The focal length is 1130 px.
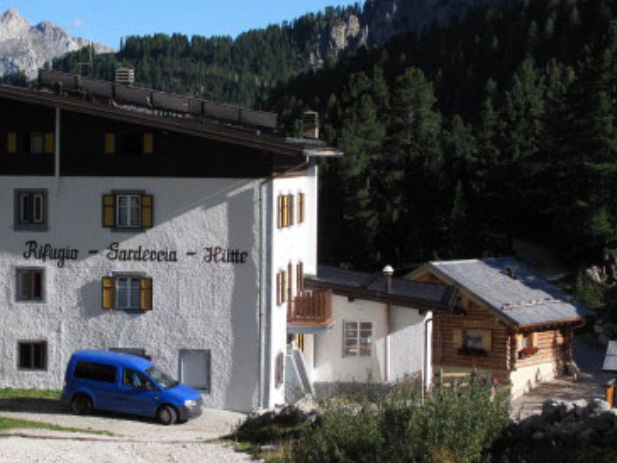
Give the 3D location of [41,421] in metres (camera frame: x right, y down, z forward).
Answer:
(-6.82, 4.85, 28.42)

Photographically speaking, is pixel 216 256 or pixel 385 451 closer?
pixel 385 451

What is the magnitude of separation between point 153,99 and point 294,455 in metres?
24.4

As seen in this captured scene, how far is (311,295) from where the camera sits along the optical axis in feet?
123

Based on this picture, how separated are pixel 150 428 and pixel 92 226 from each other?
796 cm

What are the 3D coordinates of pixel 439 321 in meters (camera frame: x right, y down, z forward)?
(5.34, 3.67, 46.58)

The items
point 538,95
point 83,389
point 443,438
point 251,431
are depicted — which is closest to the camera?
point 443,438

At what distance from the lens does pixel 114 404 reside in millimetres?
30110

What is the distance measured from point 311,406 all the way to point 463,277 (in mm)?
22823

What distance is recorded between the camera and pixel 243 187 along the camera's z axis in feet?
111

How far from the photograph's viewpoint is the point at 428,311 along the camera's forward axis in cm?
3958

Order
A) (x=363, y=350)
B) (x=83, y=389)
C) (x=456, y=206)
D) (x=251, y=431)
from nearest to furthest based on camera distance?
1. (x=251, y=431)
2. (x=83, y=389)
3. (x=363, y=350)
4. (x=456, y=206)

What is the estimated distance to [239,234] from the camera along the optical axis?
33.9 metres

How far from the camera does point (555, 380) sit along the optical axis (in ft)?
156

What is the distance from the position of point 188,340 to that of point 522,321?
16364 mm

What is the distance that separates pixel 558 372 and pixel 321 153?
1519 centimetres

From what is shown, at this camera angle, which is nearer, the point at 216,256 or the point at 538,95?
the point at 216,256

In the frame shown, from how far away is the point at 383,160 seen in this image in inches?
2880

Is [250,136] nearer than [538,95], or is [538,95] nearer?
[250,136]

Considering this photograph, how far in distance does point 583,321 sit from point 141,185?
2376cm

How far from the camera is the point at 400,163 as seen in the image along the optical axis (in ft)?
240

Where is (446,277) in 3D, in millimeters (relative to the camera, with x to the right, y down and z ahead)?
(5525, 1844, 45908)

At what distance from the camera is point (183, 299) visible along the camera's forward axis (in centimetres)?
3397
